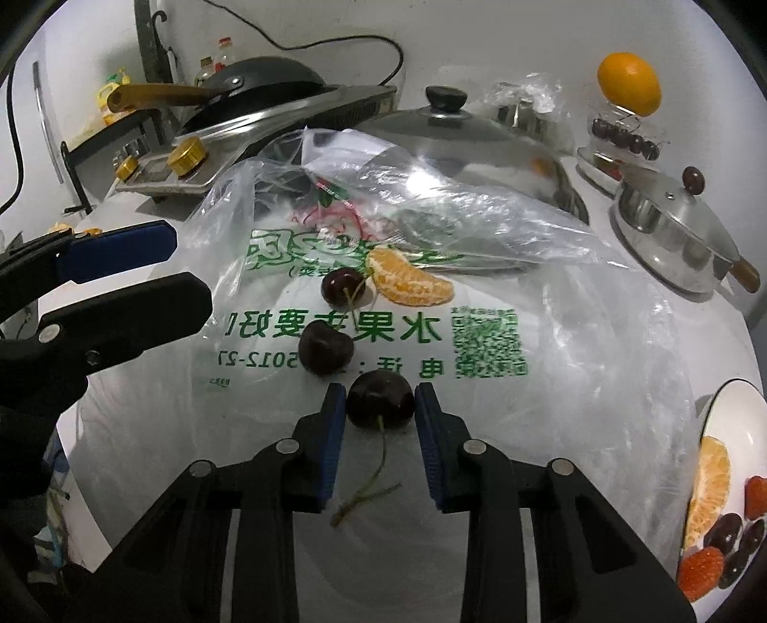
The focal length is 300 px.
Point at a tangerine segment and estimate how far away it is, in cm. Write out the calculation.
Position in the image: (398, 280)
Endpoints: (366, 259), (441, 303)
Size in pixels = sqrt((441 - 366)^2 + (303 - 259)^2) = 87 px
Actual size ≈ 5.4 cm
Depth = focal length * actual size / size in pixels = 300 * 5.4 / 87 = 18.6 cm
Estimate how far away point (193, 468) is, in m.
0.062
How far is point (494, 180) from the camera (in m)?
0.207
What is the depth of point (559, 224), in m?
0.123
